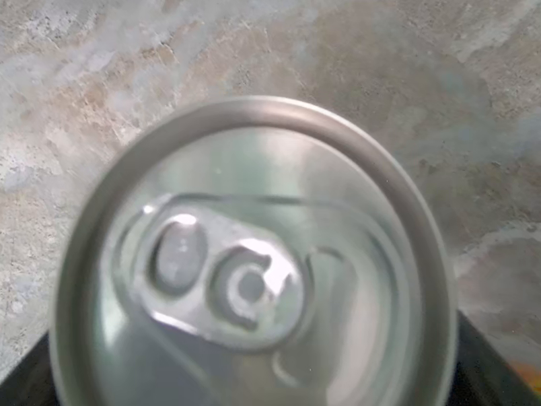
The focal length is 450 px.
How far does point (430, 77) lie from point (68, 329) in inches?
7.86

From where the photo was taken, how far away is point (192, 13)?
0.782 feet

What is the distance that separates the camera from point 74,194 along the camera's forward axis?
0.224 m

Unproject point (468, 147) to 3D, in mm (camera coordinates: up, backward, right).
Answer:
(25, -211, 91)

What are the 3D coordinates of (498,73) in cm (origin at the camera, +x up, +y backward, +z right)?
(5.9, -21.8, 11.0)

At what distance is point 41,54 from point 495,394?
0.257 meters

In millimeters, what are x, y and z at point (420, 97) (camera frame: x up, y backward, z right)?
(48, -218, 72)

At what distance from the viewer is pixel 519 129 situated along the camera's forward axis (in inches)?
8.32

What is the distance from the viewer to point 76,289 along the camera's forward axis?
7.1 centimetres

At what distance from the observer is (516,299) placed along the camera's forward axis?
198 mm

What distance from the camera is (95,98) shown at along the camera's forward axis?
9.20 inches

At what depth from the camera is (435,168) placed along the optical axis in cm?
21.0

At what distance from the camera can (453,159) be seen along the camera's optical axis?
21.1cm

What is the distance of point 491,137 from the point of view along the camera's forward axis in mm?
212

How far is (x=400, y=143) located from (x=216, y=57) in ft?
0.333
